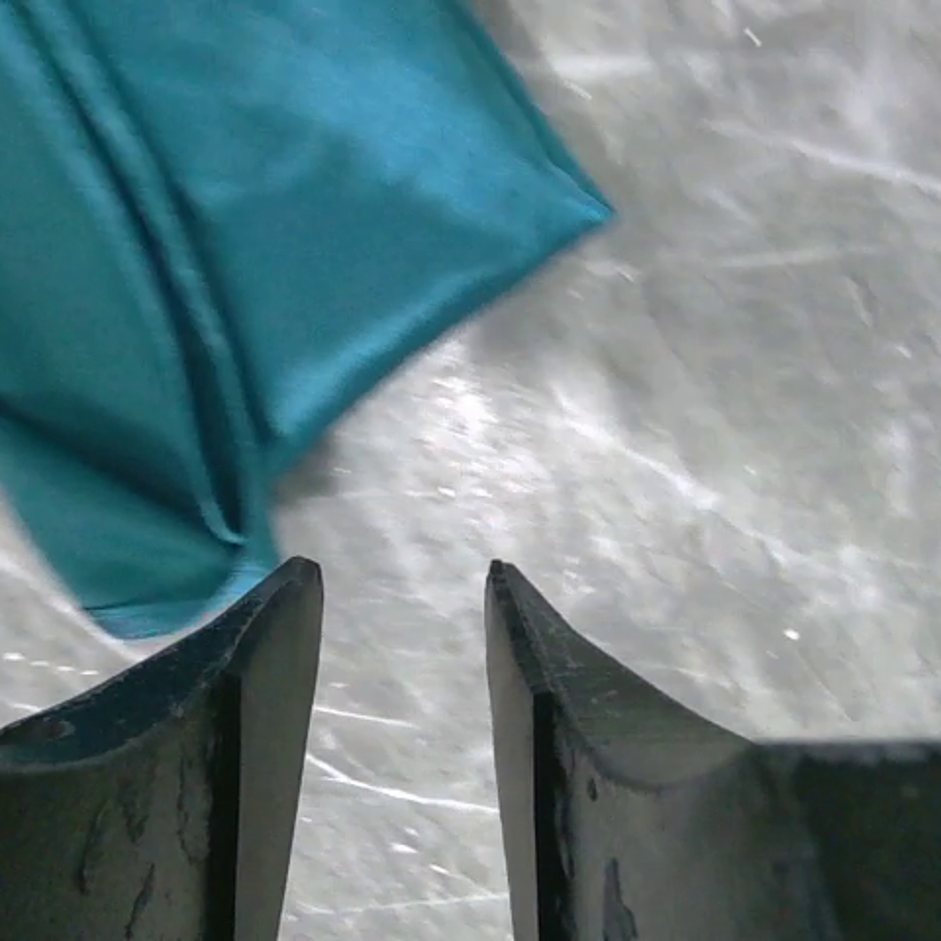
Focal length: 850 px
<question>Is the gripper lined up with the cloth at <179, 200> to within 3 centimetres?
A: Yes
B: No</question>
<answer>B</answer>
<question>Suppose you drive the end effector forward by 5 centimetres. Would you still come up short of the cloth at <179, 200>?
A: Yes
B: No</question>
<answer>A</answer>
